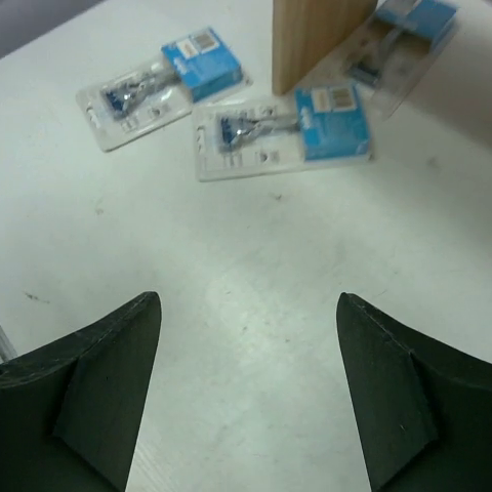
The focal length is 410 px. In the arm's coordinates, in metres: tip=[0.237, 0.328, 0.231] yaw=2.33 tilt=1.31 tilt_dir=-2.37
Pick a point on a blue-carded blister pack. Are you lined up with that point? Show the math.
Blue-carded blister pack: at (204, 62)
Where the gripper would land if it went straight down: (258, 376)
Error right in the image ≈ -0.061 m
Error up in the image ≈ 0.351 m
Image right, in the arm's axes = (cos(yaw), sin(yaw)) = (cos(2.33), sin(2.33)) = (-0.688, 0.725)
Image up, in the arm's axes = (-sin(yaw), cos(yaw)) = (-0.725, -0.688)
Move = error right · image right + error up · image up = -0.061 · (-0.688, 0.725) + 0.351 · (-0.725, -0.688) = (-0.213, -0.286) m
Goal = tip + move = (0.237, 0.328) + (-0.213, -0.286) = (0.024, 0.042) m
Length of the move = √((-0.213)² + (-0.286)²) = 0.357 m
Lined up (within 0.02 m)? 0.357 ≥ 0.02, so no
